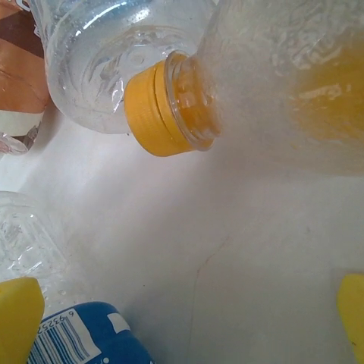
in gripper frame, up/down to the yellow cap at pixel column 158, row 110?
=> 2.1 in up
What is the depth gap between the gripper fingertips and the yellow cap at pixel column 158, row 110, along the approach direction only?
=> 0.9 in
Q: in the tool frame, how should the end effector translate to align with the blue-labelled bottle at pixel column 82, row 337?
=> 1.5 in to the left, 0.9 in down
